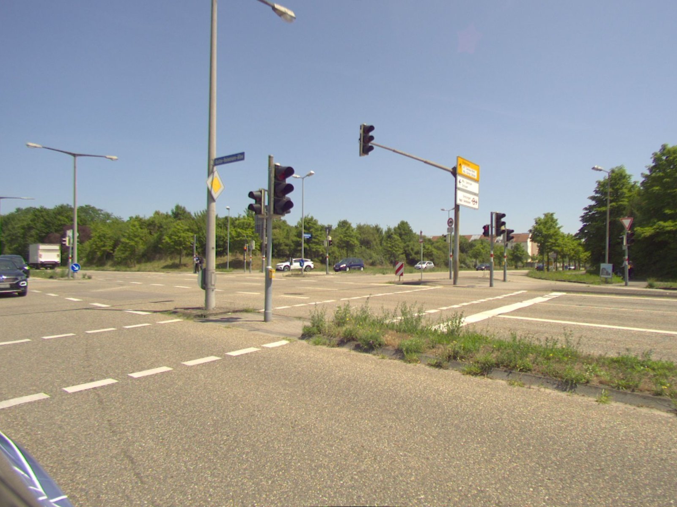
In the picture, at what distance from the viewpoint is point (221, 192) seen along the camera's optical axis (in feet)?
38.3

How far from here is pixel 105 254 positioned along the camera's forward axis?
70578 mm

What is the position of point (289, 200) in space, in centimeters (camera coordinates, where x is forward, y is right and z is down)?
(936, -107, -114)

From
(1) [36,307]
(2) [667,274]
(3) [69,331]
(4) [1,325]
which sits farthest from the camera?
(2) [667,274]

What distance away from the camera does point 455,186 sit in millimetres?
21142

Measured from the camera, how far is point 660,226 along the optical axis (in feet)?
92.4

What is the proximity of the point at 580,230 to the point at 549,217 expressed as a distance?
3.45m

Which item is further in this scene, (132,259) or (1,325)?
(132,259)

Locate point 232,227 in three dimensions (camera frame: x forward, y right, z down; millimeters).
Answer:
(66903, -16484, -4040)

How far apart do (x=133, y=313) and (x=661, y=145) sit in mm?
36090

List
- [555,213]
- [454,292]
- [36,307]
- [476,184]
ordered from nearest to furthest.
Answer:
[36,307], [454,292], [476,184], [555,213]

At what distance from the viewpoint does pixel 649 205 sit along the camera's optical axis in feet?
97.7

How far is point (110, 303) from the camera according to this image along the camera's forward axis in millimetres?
14543

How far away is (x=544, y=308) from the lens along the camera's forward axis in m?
11.7

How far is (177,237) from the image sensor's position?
59299 mm

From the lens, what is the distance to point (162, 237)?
64954 mm

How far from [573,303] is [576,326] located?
4.74m

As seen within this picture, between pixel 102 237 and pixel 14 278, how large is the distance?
191 feet

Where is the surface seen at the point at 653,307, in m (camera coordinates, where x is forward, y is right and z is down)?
(11.70, 9.05, 1.51)

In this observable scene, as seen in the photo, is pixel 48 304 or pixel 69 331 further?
pixel 48 304

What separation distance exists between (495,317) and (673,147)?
1165 inches

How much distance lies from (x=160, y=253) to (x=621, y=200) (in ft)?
198

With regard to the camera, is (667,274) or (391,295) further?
(667,274)
